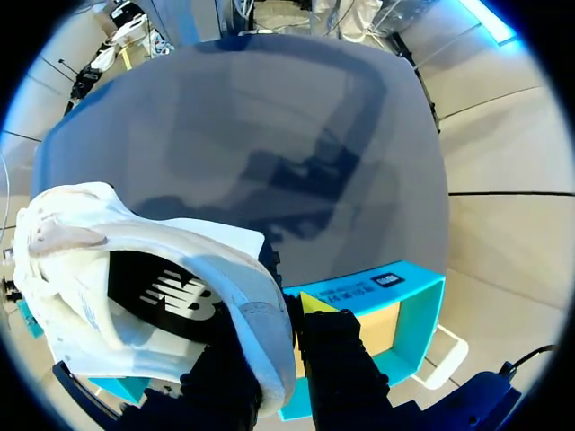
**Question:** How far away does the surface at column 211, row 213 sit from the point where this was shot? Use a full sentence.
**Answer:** The surface at column 211, row 213 lies at roughly 33.8 centimeters from the camera.

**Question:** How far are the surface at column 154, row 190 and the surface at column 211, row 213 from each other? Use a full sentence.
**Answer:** The 3D distance between the surface at column 154, row 190 and the surface at column 211, row 213 comes to 13.9 centimeters.

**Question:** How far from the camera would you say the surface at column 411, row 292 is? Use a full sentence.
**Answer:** The z-distance from the camera to the surface at column 411, row 292 is 25.3 centimeters.

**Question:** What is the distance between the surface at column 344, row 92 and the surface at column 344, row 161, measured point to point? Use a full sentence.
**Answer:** A straight line from the surface at column 344, row 92 to the surface at column 344, row 161 would be 17.9 centimeters long.

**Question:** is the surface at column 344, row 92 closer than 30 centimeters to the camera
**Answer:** Nope.

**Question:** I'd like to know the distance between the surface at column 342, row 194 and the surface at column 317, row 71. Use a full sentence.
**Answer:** Measured point to point, the surface at column 342, row 194 and the surface at column 317, row 71 are 30.8 centimeters apart.

